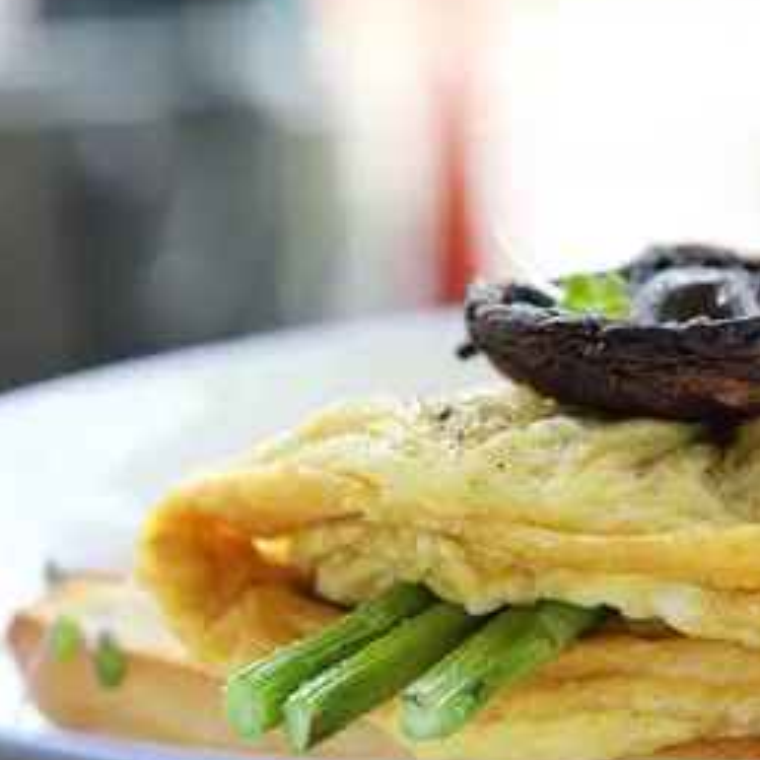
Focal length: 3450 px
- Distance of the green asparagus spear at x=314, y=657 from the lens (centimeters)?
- 45 cm.
